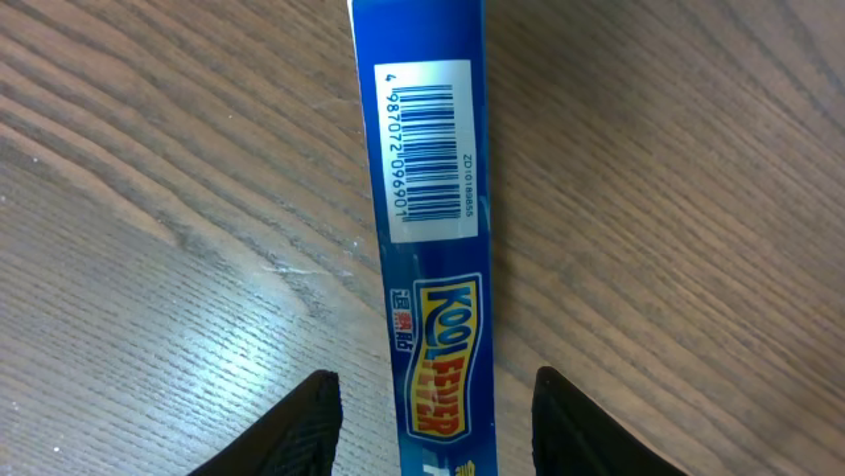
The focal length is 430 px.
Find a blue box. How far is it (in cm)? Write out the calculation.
Location: (417, 35)
Edges: (379, 239), (490, 235)
Size in pixels = √((490 − 379)² + (239 − 235)²) = 111 px
Actual size ≈ 2.2 cm
Depth = focal length × actual size / size in pixels = 430 × 2.2 / 111 = 8.5 cm
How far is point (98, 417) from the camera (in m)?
0.184
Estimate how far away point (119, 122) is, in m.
0.171
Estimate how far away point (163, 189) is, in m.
0.176
